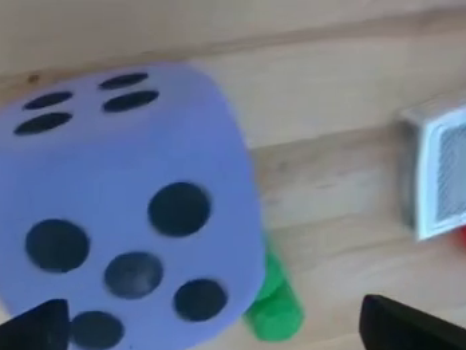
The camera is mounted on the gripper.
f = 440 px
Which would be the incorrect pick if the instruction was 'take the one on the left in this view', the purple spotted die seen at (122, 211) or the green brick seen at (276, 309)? The green brick
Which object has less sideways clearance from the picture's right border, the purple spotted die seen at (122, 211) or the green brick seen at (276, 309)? The green brick
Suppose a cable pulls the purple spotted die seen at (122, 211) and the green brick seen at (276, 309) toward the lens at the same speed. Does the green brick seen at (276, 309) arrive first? No
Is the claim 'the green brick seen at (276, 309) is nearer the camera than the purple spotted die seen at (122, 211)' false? Yes
